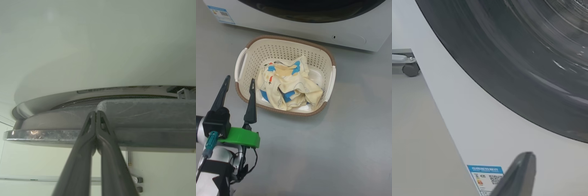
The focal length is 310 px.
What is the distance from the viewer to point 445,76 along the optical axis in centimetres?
46.3

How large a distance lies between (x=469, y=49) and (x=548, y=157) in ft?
0.676

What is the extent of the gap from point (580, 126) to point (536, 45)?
0.379 ft

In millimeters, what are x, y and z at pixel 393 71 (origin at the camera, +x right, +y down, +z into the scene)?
(-364, -102, 1410)

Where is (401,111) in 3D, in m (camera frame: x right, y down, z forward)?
(-0.260, 0.045, 1.095)

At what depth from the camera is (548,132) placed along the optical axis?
45.2cm

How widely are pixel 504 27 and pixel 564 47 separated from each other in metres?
0.075

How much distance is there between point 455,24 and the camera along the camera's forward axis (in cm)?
38.4

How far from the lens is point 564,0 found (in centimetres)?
36.6

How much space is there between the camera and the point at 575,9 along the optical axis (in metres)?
0.367

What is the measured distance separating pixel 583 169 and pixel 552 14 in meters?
0.244

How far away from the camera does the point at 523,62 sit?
1.265 ft

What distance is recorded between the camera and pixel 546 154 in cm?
48.0

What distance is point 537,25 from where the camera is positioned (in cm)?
37.9

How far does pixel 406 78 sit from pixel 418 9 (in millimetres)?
930

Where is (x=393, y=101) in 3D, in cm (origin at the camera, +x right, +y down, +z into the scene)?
(-30.3, 1.5, 117.4)

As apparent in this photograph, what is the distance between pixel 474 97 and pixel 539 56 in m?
0.123

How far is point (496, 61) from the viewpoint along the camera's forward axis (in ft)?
1.285
